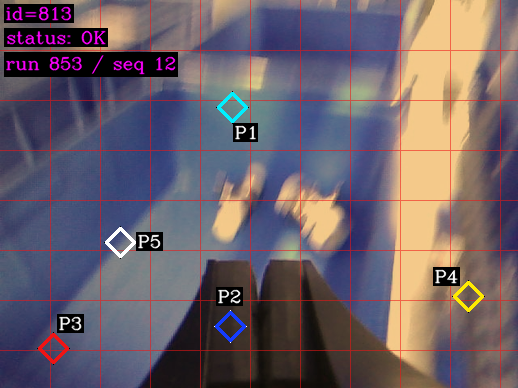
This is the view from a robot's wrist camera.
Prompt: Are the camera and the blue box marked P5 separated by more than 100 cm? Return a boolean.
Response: False

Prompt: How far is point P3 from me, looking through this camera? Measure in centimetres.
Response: Around 37.4 cm

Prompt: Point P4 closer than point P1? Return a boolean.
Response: True

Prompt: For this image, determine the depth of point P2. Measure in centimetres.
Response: Around 8.6 cm

